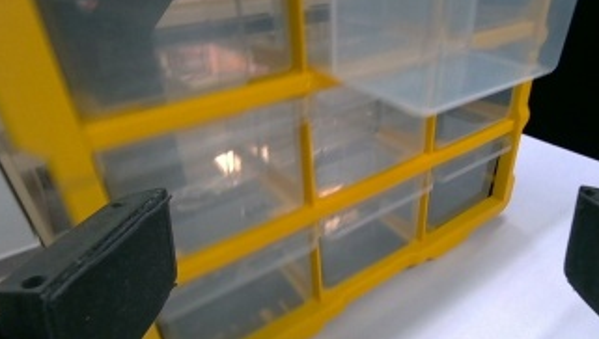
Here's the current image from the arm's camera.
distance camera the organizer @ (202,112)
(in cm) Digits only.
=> 21.2
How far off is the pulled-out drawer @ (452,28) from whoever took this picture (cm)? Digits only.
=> 16.2
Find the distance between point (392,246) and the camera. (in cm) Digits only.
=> 37.2
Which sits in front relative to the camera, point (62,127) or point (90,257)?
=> point (90,257)
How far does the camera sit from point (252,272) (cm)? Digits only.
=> 27.0
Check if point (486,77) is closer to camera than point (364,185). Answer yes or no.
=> yes
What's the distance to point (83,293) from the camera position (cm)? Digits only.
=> 6.3
